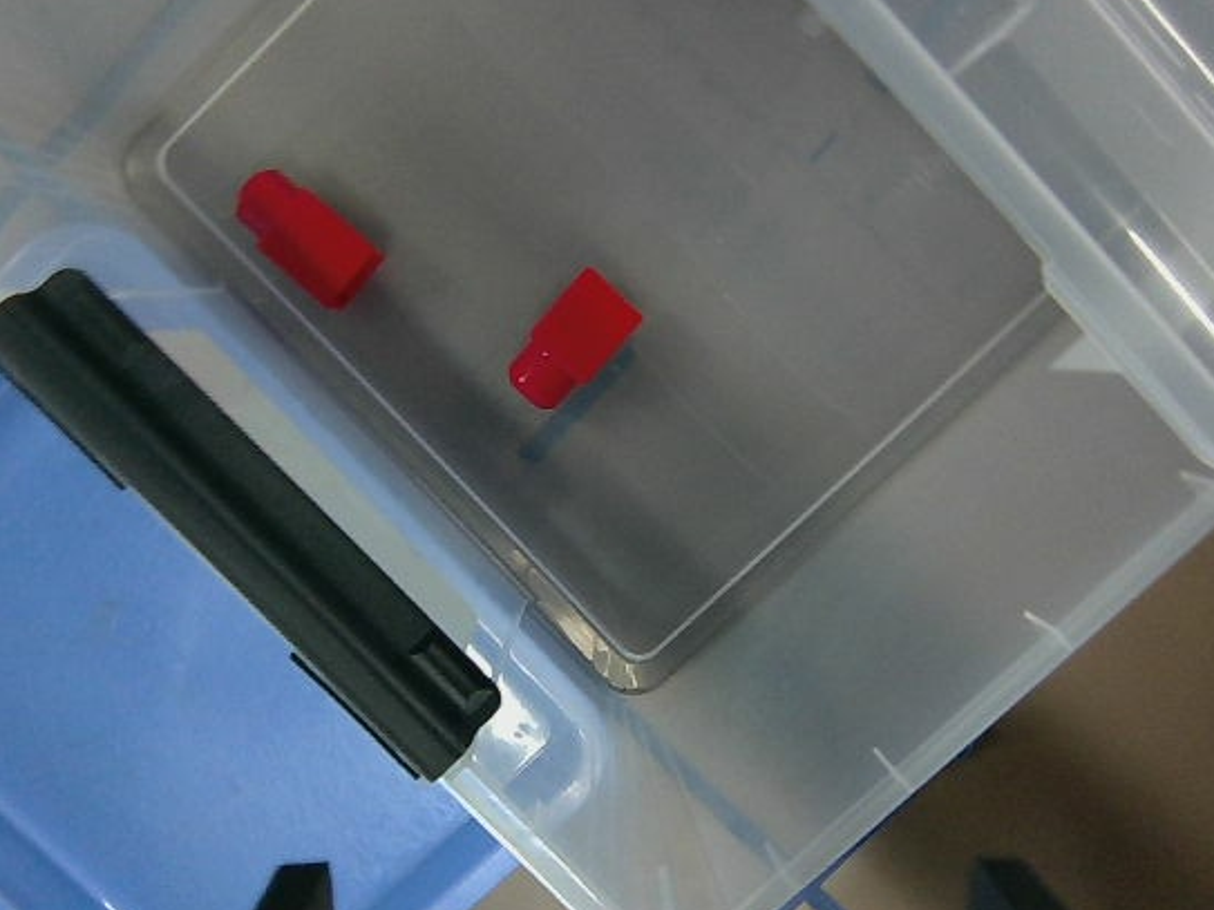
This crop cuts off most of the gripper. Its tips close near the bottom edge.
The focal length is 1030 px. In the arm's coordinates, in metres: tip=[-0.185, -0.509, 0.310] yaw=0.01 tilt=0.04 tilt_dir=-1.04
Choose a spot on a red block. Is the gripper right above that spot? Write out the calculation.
Red block: at (305, 235)
Going straight down, the gripper lands at: (590, 529)
Error right in the picture ≈ -0.114 m
Error up in the picture ≈ 0.127 m
Picture right, in the arm's axes = (cos(yaw), sin(yaw)) = (cos(0.01), sin(0.01)) = (1.000, 0.010)
Picture up, in the arm's axes = (-sin(yaw), cos(yaw)) = (-0.010, 1.000)
Move = error right × picture right + error up × picture up = -0.114 × (1.000, 0.010) + 0.127 × (-0.010, 1.000) = (-0.115, 0.126) m
Target = tip + move = (-0.185, -0.509) + (-0.115, 0.126) = (-0.300, -0.383) m
Distance to move = √((-0.115)² + 0.126²) = 0.171 m
Lined up (within 0.02 m)? 0.171 ≥ 0.02, so no
